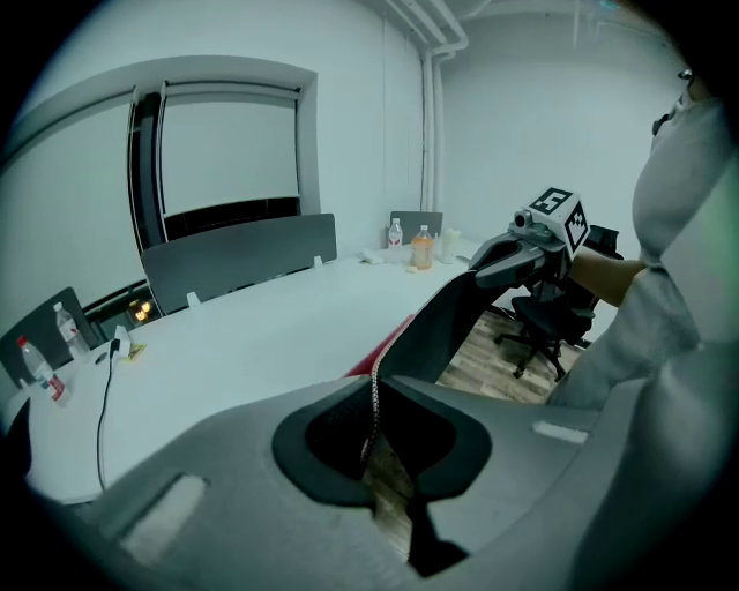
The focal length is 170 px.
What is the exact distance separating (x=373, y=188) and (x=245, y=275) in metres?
0.878

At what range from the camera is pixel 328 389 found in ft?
0.278

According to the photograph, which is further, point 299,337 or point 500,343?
point 500,343

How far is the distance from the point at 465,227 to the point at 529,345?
1289 millimetres

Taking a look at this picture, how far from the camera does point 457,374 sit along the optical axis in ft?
3.609

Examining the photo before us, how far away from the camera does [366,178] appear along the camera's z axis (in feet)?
3.079

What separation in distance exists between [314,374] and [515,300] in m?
1.511

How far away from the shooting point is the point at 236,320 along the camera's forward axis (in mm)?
430

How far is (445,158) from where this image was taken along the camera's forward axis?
1.367 m

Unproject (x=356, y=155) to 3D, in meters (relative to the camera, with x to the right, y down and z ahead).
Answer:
(-0.082, -0.770, 0.828)

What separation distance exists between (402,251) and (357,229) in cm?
32.4

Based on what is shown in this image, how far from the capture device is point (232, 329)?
1.288ft

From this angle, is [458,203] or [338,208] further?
[458,203]

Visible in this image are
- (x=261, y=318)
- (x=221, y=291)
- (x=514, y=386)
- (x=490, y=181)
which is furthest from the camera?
(x=490, y=181)

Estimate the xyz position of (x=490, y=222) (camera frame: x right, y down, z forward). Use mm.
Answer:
(1085, -639, 1342)

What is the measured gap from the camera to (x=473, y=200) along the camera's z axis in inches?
53.63

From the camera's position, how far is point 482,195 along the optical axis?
129.9 centimetres
